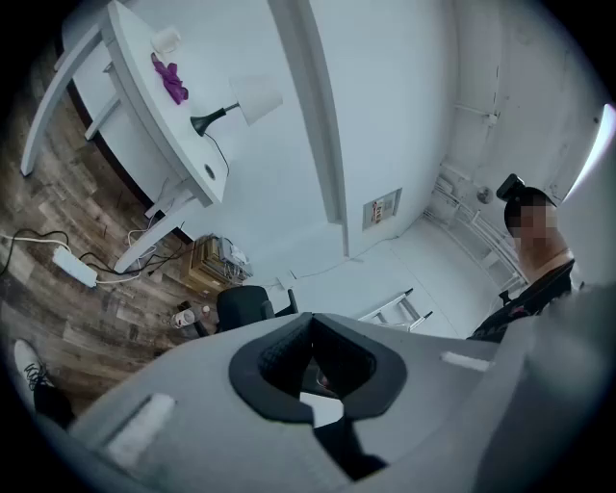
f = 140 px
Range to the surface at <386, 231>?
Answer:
1869 millimeters
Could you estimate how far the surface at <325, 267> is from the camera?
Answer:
1950 millimeters
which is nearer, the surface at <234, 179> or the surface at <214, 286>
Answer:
the surface at <234, 179>
